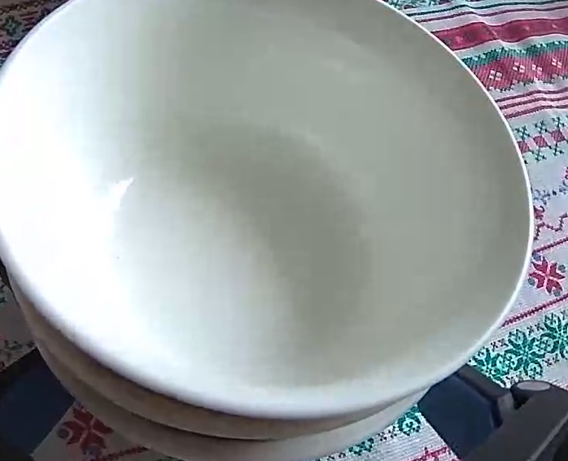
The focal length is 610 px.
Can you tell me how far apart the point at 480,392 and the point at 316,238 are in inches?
2.14

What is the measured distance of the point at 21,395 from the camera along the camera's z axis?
102mm

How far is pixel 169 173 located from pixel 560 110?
20.5 cm

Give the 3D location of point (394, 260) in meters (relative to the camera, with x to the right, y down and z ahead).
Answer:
(0.025, 0.007, 0.133)

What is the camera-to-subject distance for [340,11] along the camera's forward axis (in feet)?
0.45

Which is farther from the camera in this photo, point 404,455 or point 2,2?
point 2,2

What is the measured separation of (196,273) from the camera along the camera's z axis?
5.30 inches

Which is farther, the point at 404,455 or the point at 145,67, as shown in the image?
the point at 404,455

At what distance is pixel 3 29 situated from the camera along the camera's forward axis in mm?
255

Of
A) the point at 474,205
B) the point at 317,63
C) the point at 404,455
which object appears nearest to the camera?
the point at 474,205

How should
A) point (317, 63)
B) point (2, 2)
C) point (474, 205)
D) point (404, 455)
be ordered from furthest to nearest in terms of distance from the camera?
point (2, 2) > point (404, 455) > point (317, 63) > point (474, 205)

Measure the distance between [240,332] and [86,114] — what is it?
57 millimetres

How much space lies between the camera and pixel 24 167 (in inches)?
3.98

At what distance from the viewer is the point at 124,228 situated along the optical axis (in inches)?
5.25

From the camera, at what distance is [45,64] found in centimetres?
10.8

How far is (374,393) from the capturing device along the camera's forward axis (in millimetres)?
88

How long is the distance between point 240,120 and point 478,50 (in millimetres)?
181

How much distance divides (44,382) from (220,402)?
0.05m

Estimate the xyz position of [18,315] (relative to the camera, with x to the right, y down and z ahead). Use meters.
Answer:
(-0.087, 0.029, 0.184)

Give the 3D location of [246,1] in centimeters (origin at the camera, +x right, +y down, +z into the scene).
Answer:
(-0.8, -5.4, 13.5)

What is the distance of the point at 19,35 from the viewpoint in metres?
0.25

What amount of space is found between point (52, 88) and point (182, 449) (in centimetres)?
7.2

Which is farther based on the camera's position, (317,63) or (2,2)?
(2,2)
